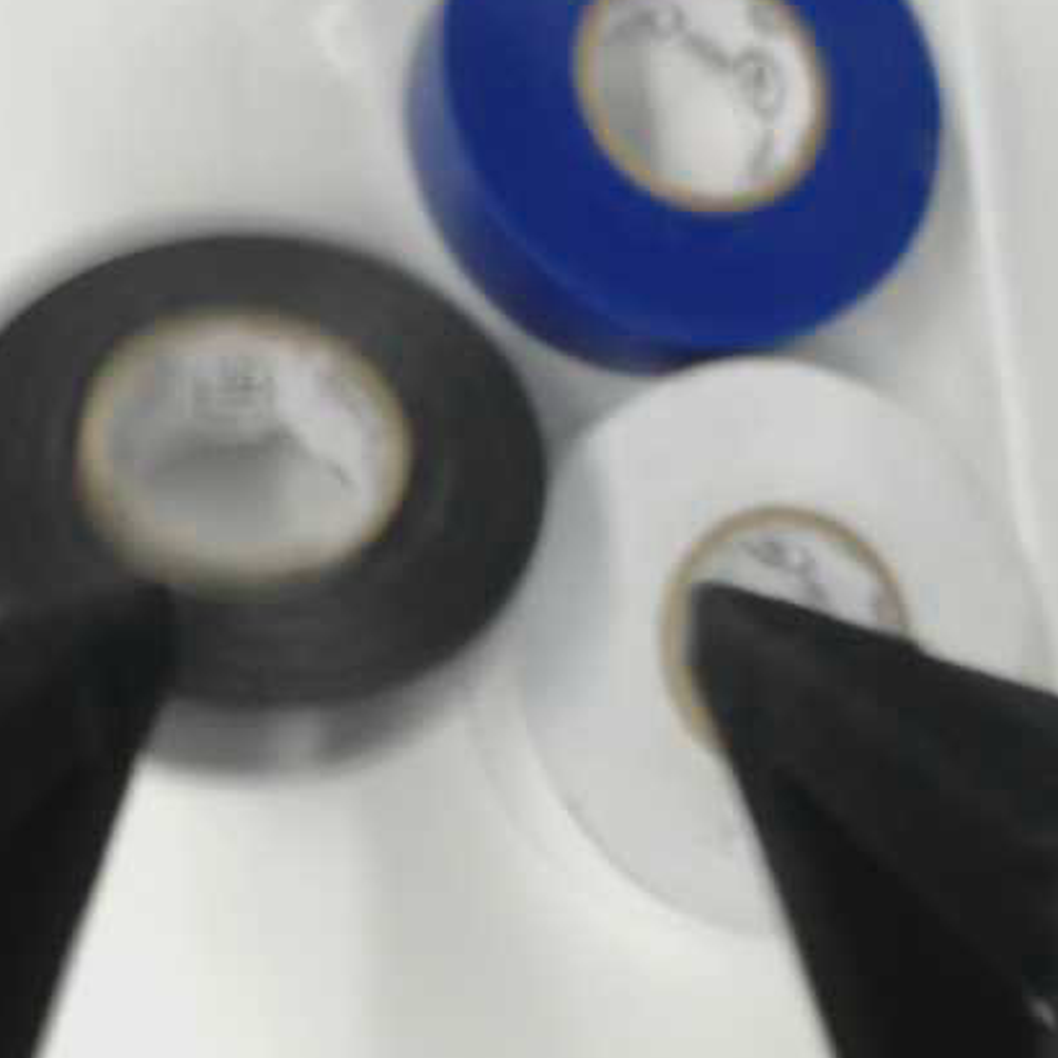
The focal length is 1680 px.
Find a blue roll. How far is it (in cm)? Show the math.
Position in the image: (636, 264)
Endpoints: (414, 145), (938, 145)
Apparent size = 938 − 414 = 524 px
Actual size ≈ 7.5 cm
Depth = focal length × actual size ÷ apparent size = 1680 × 7.5 ÷ 524 = 24.0 cm
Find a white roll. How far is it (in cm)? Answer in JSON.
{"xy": [772, 478], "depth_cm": 22.5}
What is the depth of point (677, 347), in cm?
22.4
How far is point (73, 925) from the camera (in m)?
0.131
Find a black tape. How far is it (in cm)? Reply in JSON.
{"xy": [336, 633], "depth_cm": 18.7}
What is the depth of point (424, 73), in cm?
22.9
